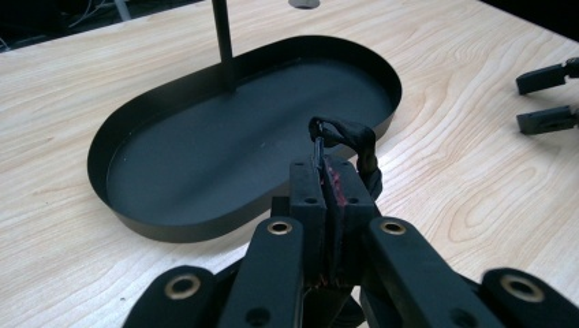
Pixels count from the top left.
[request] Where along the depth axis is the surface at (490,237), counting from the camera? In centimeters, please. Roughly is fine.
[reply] approx. 23 centimeters
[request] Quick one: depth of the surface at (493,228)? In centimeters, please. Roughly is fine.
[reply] approx. 24 centimeters
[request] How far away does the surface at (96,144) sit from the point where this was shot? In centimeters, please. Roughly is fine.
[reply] approx. 24 centimeters
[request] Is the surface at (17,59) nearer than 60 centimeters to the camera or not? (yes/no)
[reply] yes
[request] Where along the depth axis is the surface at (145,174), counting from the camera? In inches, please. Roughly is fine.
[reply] approx. 10 inches
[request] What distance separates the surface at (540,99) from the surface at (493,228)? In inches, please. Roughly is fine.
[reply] approx. 8 inches
